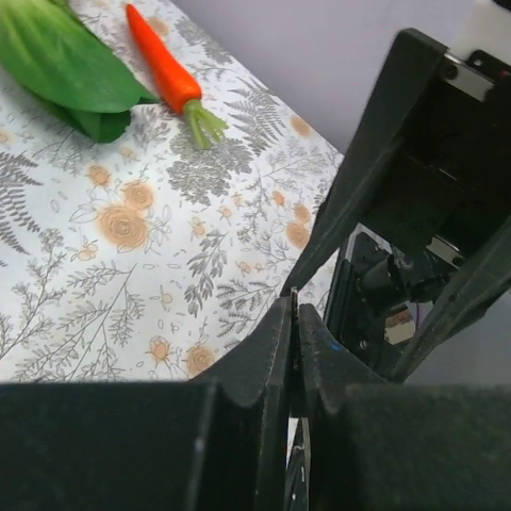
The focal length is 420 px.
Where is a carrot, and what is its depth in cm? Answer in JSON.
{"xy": [178, 87], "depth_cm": 46.3}
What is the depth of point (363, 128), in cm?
17.9
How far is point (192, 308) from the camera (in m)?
0.388
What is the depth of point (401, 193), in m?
0.210
